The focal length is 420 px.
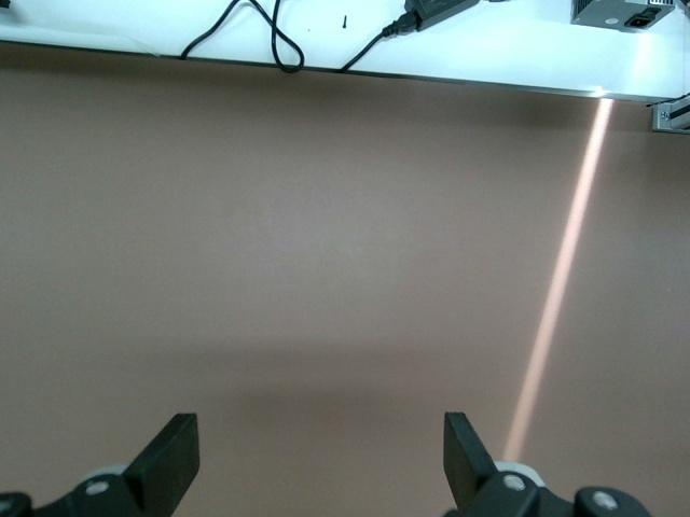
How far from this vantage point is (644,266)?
60.6 cm

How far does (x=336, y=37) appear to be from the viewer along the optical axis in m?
0.578

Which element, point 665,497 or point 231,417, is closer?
point 231,417

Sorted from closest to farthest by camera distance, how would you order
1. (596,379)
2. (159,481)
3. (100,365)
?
(159,481) → (100,365) → (596,379)

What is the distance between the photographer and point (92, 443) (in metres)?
0.533

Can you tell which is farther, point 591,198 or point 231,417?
point 591,198

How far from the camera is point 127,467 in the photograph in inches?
4.51

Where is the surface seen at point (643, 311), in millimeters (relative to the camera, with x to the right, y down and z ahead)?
(430, 71, 604)

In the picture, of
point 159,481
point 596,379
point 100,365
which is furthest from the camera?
point 596,379

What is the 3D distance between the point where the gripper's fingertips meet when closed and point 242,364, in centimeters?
41.6

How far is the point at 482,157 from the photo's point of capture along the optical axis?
591 millimetres

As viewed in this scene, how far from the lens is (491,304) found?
585 mm

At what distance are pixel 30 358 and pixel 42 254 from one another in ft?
0.437

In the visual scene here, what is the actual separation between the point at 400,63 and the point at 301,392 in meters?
0.475

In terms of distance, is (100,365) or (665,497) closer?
(100,365)

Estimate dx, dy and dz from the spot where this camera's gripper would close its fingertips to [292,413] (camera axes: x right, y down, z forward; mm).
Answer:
(-64, 138, 392)

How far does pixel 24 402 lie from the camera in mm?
528

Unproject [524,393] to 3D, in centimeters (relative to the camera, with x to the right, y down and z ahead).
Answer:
(24.8, 18.4, 58.4)

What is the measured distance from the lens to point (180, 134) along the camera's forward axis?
1.828 ft

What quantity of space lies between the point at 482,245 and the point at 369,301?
0.178 m

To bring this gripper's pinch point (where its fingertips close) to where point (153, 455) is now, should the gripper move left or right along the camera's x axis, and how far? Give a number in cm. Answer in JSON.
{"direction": "left", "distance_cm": 4.6}

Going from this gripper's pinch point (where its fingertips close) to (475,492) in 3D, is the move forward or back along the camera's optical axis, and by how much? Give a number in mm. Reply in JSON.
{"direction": "back", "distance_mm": 52}

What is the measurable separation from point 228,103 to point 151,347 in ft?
1.117

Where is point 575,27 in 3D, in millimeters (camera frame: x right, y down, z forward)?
(332, -345, 606)

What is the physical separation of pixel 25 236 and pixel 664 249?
887 millimetres

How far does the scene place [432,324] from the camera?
577mm

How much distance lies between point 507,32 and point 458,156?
19.7 centimetres
